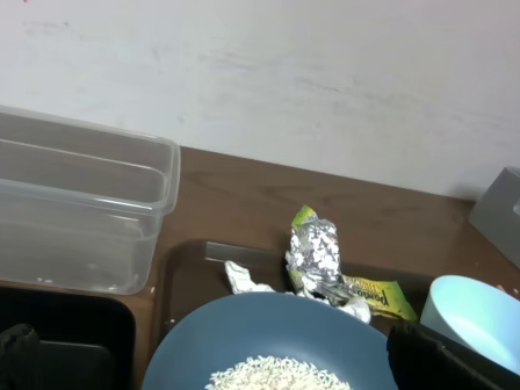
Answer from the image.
1. Is the gripper going to be short of the light-blue bowl at (474, 313) even after moving 10cm in the direction it points?
1: Yes
2: No
1
2. how much left or right till im lined up with the light-blue bowl at (474, 313)
1: 25.5cm to the left
2: 25.5cm to the right
2
